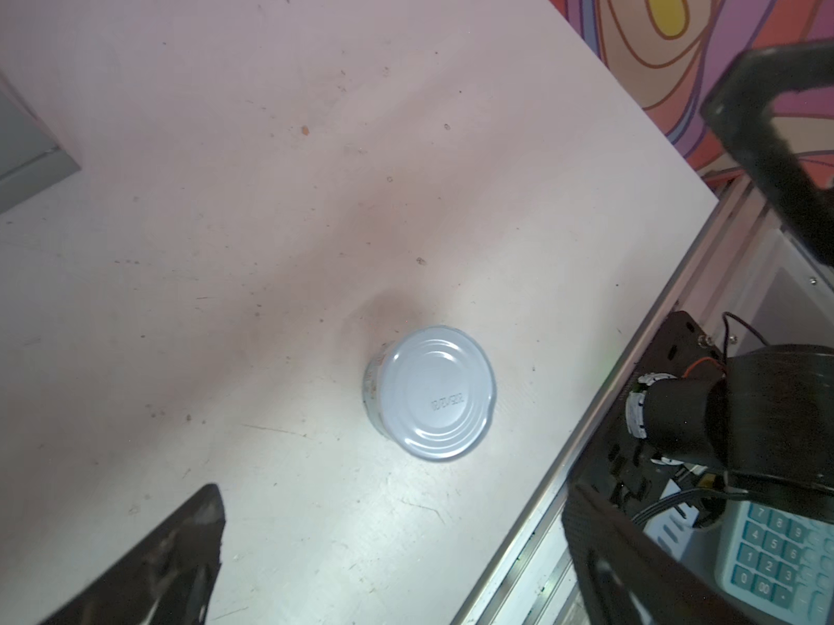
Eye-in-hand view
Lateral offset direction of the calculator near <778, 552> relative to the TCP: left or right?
right

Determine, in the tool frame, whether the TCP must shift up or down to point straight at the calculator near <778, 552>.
down

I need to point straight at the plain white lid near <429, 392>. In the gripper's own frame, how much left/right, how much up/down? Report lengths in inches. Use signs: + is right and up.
(0.9, -1.9)

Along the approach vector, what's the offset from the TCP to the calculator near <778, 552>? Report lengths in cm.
11.0

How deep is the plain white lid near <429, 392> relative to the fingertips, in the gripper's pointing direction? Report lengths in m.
0.103

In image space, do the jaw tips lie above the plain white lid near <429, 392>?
no

